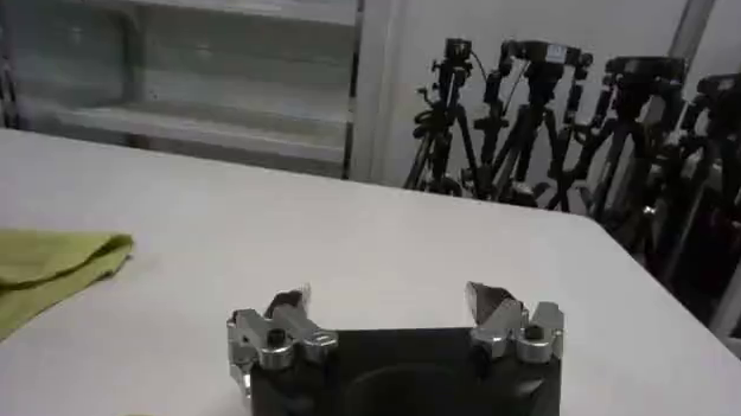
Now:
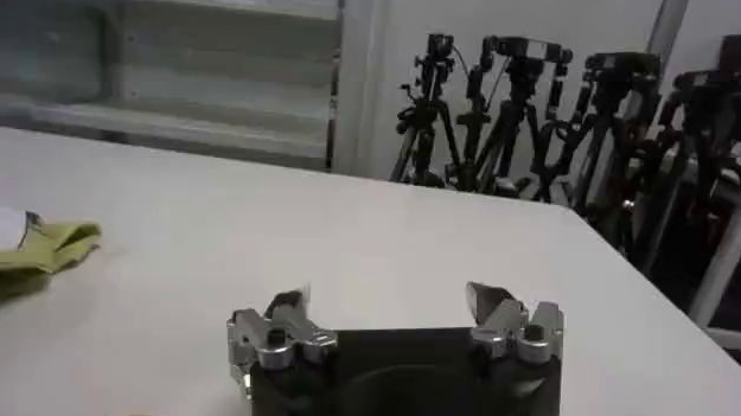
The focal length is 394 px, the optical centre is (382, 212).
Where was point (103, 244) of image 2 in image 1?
[136, 254]
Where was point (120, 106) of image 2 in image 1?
[142, 109]
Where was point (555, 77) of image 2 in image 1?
[574, 81]
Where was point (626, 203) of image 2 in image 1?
[646, 209]
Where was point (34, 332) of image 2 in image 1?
[71, 339]
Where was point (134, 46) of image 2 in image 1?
[156, 50]
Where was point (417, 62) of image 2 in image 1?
[435, 66]
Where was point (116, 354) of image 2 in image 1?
[148, 364]
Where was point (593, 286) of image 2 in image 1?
[615, 299]
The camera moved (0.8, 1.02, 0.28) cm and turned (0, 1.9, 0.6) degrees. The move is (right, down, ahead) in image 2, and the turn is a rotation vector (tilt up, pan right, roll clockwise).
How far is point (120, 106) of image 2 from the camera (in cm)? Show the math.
In image 1: (142, 109)
Lens distortion: small
With the camera's turn undone = (142, 109) rotated by (0, -1.9, -0.6) degrees = (123, 109)
Disparity in x = 123 - 120 = 3 px, too small to triangulate
Estimated depth ≈ 130.6 cm
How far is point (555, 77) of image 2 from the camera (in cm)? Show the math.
In image 1: (574, 81)
Lens distortion: small
With the camera's turn undone = (574, 81) rotated by (0, -1.9, -0.6) degrees = (557, 81)
Disparity in y = 81 - 77 = 4 px, too small to triangulate
Estimated depth ≈ 123.1 cm
